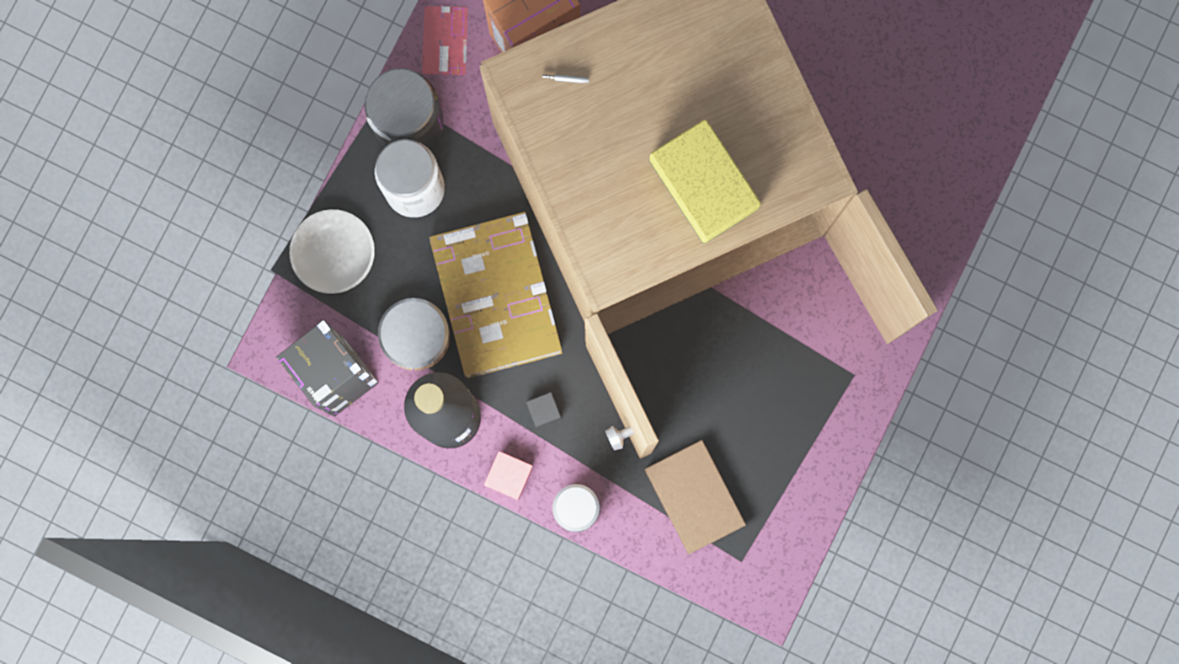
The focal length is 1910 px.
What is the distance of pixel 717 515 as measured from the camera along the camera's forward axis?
227.5cm

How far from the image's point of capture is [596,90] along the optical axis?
207.4cm

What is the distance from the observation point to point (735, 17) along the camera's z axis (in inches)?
81.99

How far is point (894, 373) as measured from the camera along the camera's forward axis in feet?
7.616

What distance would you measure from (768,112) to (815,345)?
14.56 inches

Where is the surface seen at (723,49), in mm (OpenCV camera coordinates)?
(146, -308, 2078)

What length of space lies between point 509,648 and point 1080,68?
127.1 cm

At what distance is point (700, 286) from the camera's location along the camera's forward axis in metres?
2.327

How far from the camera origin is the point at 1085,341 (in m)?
2.958

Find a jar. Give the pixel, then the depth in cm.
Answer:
(403,108), 225.4 cm

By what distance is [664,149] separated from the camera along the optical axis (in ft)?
6.669

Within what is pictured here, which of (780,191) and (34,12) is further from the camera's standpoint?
(34,12)

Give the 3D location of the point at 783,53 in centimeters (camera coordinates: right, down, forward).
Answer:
(21.1, -30.3, 207.8)

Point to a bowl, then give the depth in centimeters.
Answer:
(332, 251), 233.5 centimeters

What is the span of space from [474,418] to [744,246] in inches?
15.92

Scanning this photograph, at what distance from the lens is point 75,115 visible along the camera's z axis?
300.1 cm

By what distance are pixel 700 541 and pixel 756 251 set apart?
0.360m

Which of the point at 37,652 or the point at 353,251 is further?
the point at 37,652

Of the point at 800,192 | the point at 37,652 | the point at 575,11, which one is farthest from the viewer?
the point at 37,652
